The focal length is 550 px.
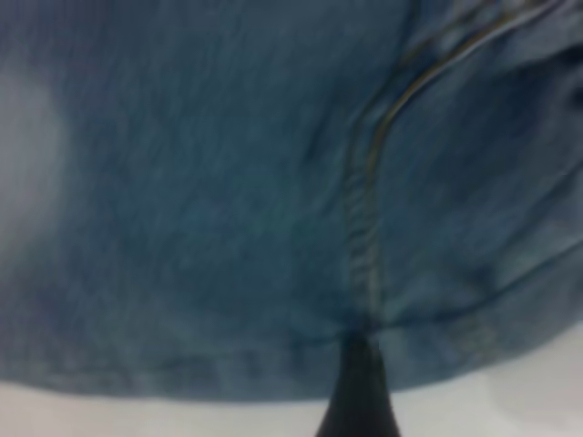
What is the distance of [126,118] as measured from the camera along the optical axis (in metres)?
0.24

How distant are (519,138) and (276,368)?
123 millimetres

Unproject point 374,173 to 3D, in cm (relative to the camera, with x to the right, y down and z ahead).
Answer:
(3.0, -1.7, 18.6)

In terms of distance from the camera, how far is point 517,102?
16.2 cm

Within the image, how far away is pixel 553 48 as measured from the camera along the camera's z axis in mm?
154

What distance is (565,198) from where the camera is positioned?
16.0 centimetres

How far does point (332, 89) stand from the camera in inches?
7.42

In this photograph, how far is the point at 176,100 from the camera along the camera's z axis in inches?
8.77

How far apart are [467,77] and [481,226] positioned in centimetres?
4.5

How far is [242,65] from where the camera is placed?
205 mm

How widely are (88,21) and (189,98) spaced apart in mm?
62

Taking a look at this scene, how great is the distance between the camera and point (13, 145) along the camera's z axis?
0.27m

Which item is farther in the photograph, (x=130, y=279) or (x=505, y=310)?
(x=130, y=279)

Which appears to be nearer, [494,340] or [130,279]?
[494,340]

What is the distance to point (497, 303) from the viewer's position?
0.577ft

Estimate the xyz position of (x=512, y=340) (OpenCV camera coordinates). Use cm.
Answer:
(7.1, 3.7, 17.6)

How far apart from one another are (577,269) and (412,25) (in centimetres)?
8.8

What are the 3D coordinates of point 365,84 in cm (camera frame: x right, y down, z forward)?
(2.6, -4.6, 18.2)

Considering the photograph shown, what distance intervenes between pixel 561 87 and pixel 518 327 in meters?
0.07

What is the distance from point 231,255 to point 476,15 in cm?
12.2
